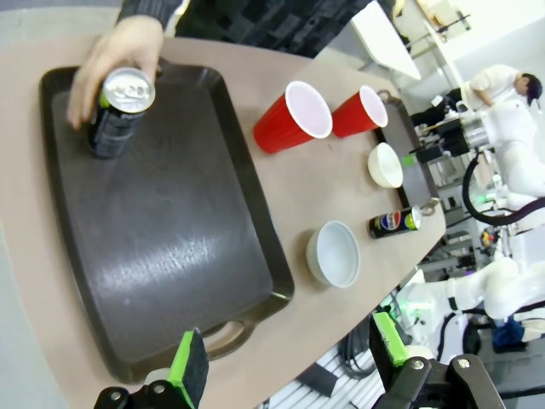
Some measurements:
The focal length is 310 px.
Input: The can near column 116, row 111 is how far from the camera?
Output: The distance from the camera to the can near column 116, row 111 comes out to 0.245m.
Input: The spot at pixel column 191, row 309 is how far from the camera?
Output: The z-distance from the camera to the spot at pixel column 191, row 309 is 0.374m.
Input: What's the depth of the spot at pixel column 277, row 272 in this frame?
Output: The estimated depth of the spot at pixel column 277, row 272 from the camera is 0.464m.
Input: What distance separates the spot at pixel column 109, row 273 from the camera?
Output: From the viewpoint of this photo, the spot at pixel column 109, row 273 is 0.316m away.
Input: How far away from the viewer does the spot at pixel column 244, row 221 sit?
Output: In this image, the depth of the spot at pixel column 244, row 221 is roughly 0.460m.
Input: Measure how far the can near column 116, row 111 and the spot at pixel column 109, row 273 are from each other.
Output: The straight-line distance between the can near column 116, row 111 and the spot at pixel column 109, row 273 is 0.180m.
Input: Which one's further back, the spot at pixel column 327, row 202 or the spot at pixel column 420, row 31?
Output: Depth comparison of the spot at pixel column 327, row 202 and the spot at pixel column 420, row 31: the farther is the spot at pixel column 420, row 31.
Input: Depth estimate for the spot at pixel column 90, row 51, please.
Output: The spot at pixel column 90, row 51 lies at roughly 0.342m from the camera.
